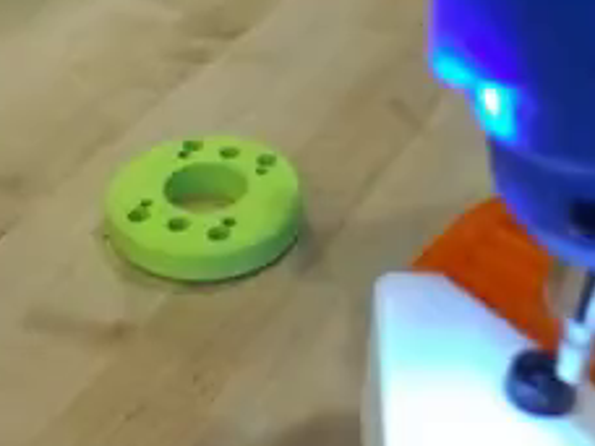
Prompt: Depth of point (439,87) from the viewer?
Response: 21.2 inches.

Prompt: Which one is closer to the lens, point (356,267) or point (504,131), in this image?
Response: Point (504,131).

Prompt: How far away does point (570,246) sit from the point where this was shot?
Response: 4.7 inches.

